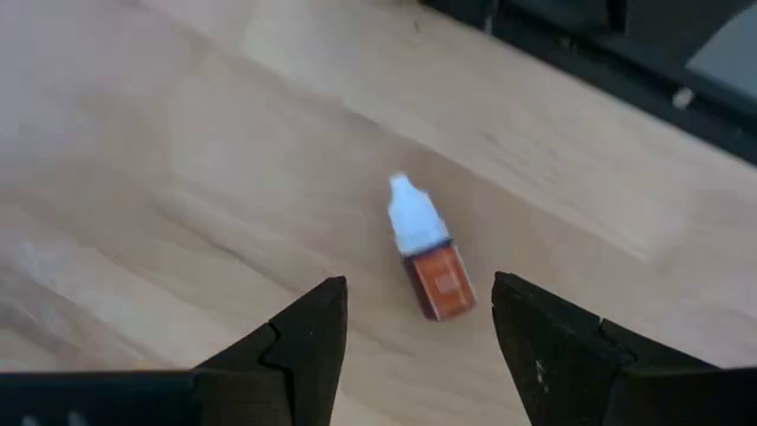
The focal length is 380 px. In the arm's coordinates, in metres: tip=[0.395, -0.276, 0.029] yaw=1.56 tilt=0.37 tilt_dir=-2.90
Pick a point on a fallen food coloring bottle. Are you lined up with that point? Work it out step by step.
Fallen food coloring bottle: pixel (425, 251)
Going straight down, the gripper lands at: (417, 276)
Error right in the image ≈ 0.002 m
Error up in the image ≈ 0.008 m
Image right, in the arm's axes = (cos(yaw), sin(yaw)) = (cos(1.56), sin(1.56)) = (0.011, 1.000)
Image up, in the arm's axes = (-sin(yaw), cos(yaw)) = (-1.000, 0.011)
Move = error right · image right + error up · image up = 0.002 · (0.011, 1.000) + 0.008 · (-1.000, 0.011) = (-0.008, 0.002) m
New position = tip + move = (0.395, -0.276) + (-0.008, 0.002) = (0.387, -0.274) m
Distance to move = √((-0.008)² + 0.002²) = 0.008 m
Lined up (within 0.02 m)? 0.008 < 0.02, so yes
